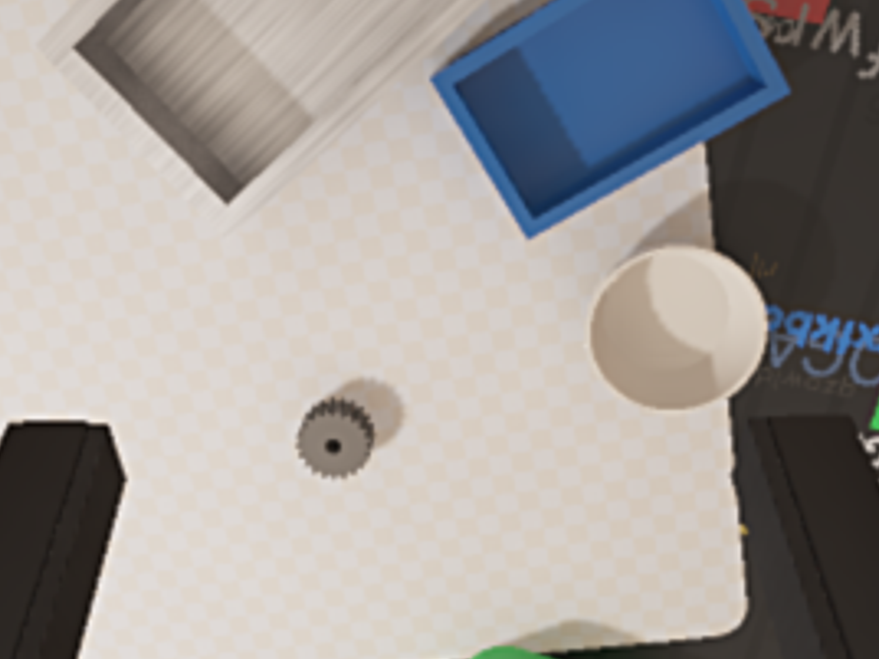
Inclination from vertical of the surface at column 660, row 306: 90 degrees
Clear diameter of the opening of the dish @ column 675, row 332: 0.055 m
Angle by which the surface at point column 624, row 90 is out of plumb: 90 degrees
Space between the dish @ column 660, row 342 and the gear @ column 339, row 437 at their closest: 0.082 m
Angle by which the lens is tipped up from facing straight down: 20 degrees
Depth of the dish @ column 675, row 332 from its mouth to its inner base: 0.019 m
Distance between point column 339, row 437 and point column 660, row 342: 0.117 m
